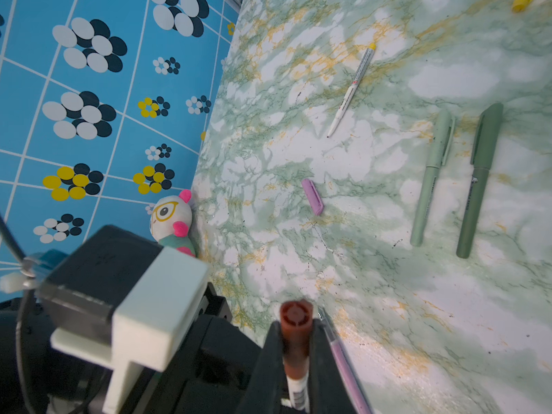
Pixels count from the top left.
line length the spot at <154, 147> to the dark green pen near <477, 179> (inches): 27
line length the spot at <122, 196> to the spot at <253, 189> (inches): 16
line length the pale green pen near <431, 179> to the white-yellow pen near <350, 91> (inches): 6
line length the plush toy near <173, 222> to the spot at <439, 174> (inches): 21
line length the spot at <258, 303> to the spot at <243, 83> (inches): 18
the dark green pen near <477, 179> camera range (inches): 8
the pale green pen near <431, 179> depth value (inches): 9
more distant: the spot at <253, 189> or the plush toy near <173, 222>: plush toy near <173, 222>
